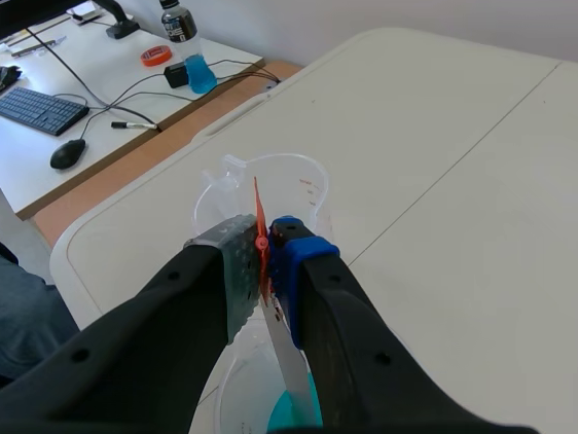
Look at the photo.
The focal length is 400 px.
1. So which is further, the surface at [550, 274] or the surface at [89, 267]?
The surface at [89, 267]
2. Does the gap between the lens and the surface at [450, 327] exceed 8 inches? Answer yes or no.
Yes
3. I want the one farther from the camera, the surface at [383, 211] or the surface at [136, 189].
The surface at [136, 189]
4. How much distance lies between the surface at [383, 211] and the surface at [450, 327], point to point?
4.6 inches
5. What distance separates the surface at [115, 294] from the camera?
14.0 inches
6. How far does the camera sit from the surface at [173, 308]?
3.2 inches
7. From the surface at [136, 189], how far is the surface at [173, 308]?
15.5 inches
